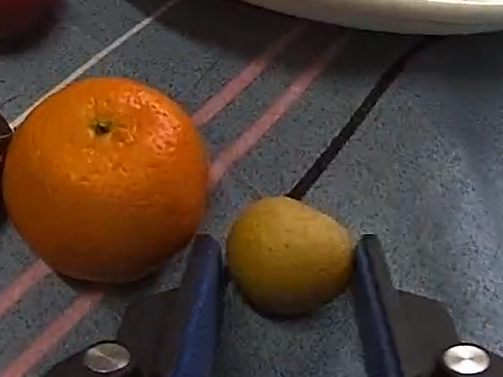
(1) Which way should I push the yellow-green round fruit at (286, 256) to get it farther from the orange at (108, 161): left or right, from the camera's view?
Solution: Right.
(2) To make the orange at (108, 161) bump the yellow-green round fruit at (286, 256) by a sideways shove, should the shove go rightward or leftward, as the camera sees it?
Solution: Rightward.
